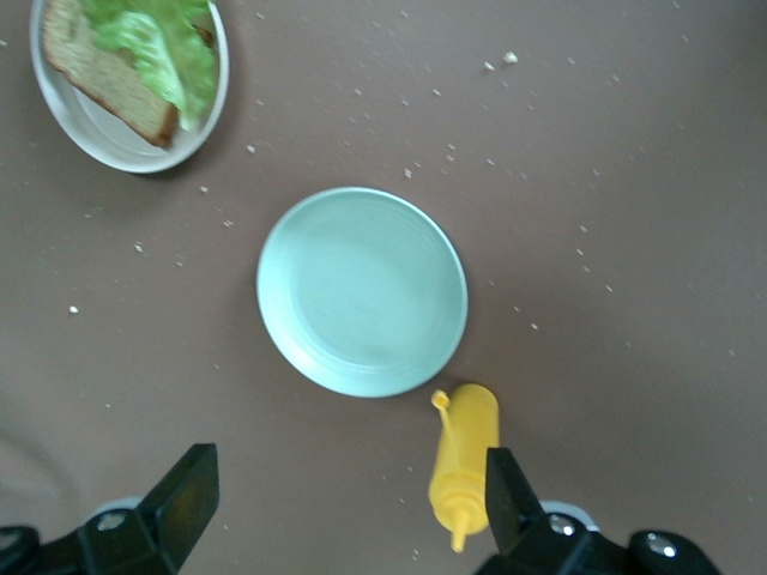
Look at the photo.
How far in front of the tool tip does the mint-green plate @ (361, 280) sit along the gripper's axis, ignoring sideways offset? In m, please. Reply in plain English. To be level with the mint-green plate @ (361, 280), the gripper must still advance 0.284 m.
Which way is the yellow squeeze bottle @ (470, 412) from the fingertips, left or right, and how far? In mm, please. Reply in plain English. Relative to the jaws, the side-to-side position of the yellow squeeze bottle @ (470, 412) is 84 mm right.
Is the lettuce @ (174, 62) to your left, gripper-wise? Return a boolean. true
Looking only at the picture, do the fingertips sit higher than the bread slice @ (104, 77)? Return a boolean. False.
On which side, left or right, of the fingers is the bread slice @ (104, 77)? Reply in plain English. To center on the bread slice @ (104, 77), the arm must translate left.
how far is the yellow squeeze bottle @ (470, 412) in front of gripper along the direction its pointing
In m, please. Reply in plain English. Along the gripper's pointing direction, the yellow squeeze bottle @ (470, 412) lies ahead of the fingertips by 0.225 m.
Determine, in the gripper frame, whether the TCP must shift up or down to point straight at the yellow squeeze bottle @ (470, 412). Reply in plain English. In the gripper's frame, the vertical direction toward the yellow squeeze bottle @ (470, 412) is down.
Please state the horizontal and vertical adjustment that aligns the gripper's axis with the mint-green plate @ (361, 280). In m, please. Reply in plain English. In the gripper frame, pointing the fingers straight at the mint-green plate @ (361, 280) calls for a shift of 0.011 m left and 0.035 m up.
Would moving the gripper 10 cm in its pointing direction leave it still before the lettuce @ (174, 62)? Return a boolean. true
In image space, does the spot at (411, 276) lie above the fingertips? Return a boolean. True.
